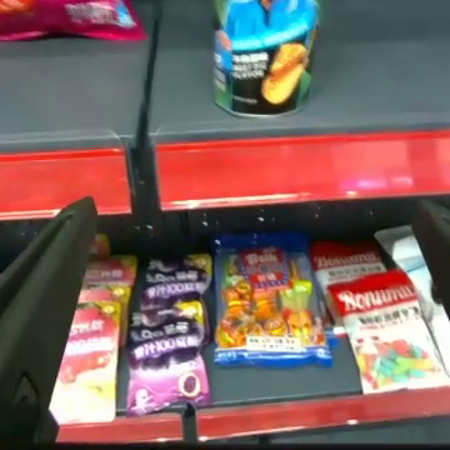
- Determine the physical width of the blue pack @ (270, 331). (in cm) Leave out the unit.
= 15.0
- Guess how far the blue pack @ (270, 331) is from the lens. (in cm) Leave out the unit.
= 57.9
